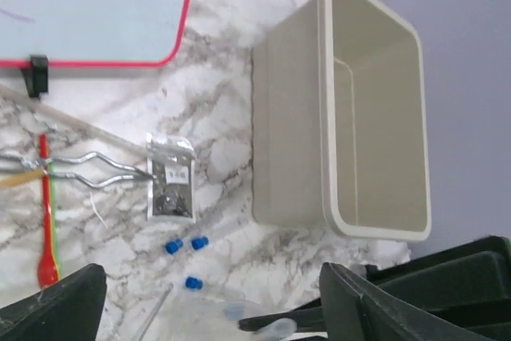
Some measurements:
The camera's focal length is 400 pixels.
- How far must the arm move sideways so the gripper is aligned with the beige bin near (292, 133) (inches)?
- Right 3 inches.
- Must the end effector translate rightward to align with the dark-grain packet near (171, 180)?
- No.
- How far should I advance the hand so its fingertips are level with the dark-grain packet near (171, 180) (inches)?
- 9 inches.
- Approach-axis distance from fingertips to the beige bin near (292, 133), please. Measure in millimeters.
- 287 millimeters.
